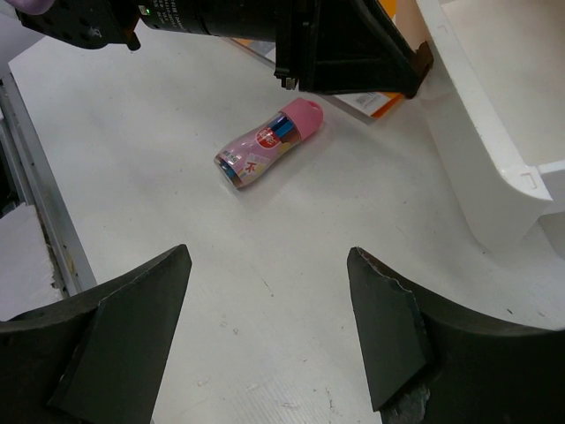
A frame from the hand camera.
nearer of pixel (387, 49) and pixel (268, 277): Pixel (387, 49)
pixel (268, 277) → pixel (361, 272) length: 22.5 cm
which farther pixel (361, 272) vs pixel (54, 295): Pixel (54, 295)
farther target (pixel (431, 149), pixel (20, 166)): Pixel (20, 166)
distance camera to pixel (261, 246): 36.1 cm
